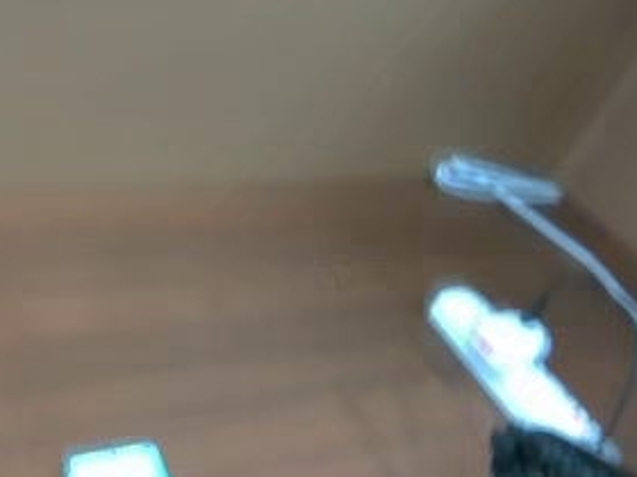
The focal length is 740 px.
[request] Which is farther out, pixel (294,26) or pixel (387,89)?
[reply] pixel (387,89)
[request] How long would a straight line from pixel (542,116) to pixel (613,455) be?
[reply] 50.6 centimeters
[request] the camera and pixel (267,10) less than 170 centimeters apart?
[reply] yep
